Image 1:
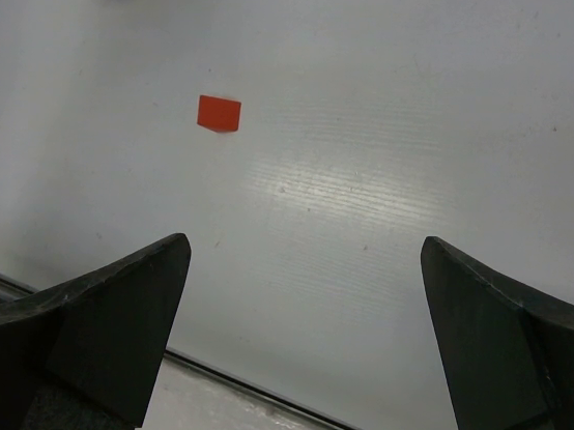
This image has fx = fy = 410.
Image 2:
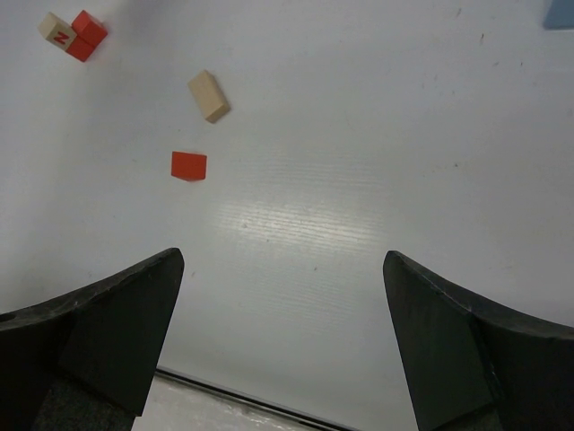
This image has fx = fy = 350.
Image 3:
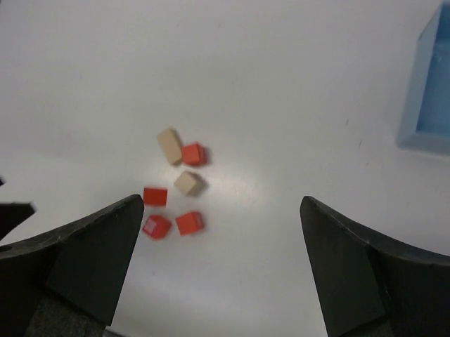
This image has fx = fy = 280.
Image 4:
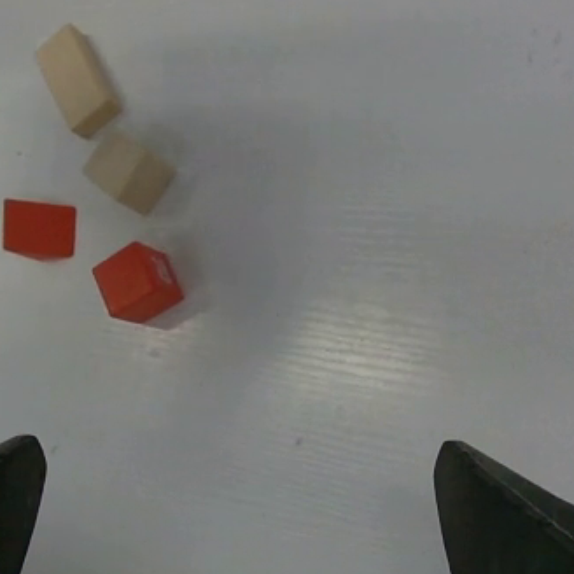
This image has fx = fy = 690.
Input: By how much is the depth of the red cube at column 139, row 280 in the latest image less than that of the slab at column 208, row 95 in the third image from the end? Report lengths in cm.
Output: 6.8
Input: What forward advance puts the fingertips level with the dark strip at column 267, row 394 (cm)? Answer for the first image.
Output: 0.9
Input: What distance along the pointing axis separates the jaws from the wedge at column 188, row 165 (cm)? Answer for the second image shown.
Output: 21.8
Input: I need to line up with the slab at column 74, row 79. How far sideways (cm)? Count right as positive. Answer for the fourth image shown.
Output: -10.1
